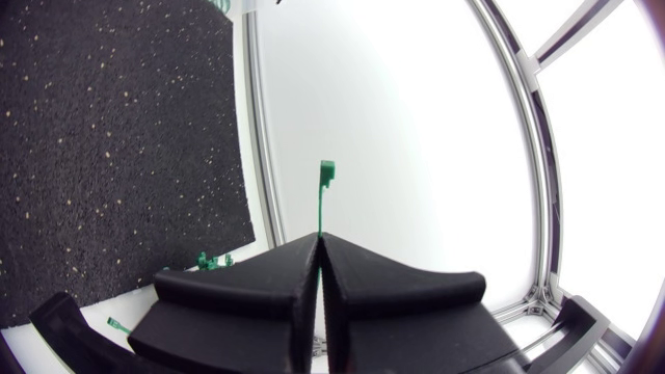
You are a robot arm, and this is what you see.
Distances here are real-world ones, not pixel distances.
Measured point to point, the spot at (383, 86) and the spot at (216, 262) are 55.2cm apart.
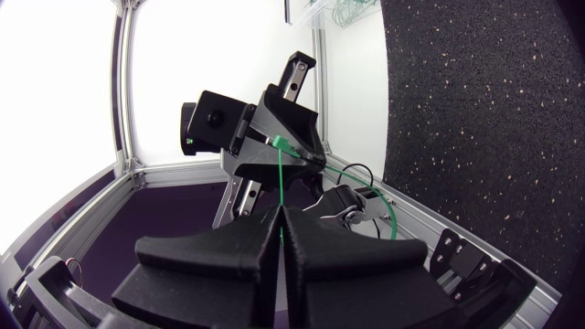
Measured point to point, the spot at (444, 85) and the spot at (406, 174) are 20.7cm apart.
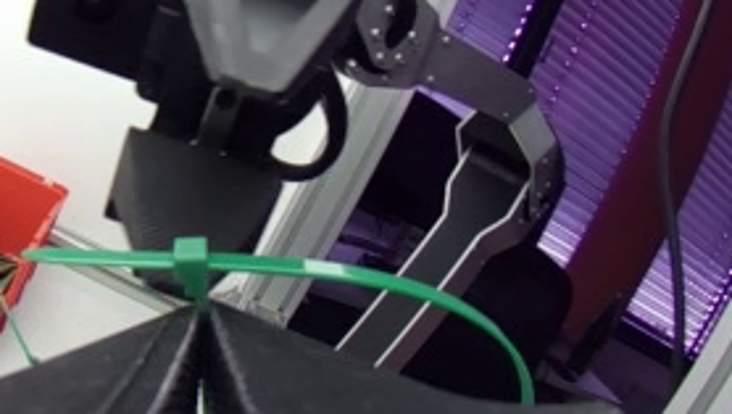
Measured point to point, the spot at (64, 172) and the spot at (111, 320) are 23.0cm apart.
